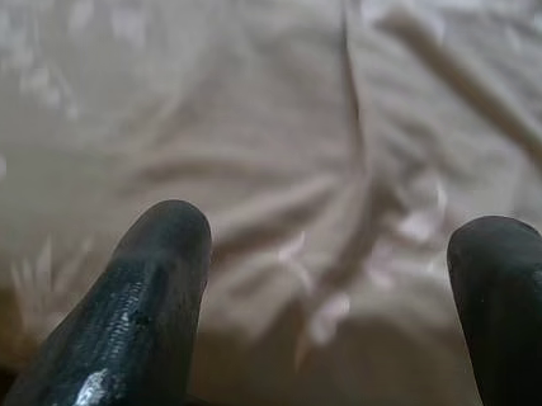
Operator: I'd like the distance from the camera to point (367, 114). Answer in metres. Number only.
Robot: 0.301
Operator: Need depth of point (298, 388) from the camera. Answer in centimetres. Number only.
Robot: 29.4
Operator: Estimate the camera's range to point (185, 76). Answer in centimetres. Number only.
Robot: 33.0
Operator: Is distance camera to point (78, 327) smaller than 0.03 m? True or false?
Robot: false
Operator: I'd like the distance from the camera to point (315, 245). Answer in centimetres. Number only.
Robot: 27.7
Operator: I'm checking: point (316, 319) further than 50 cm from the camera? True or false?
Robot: false
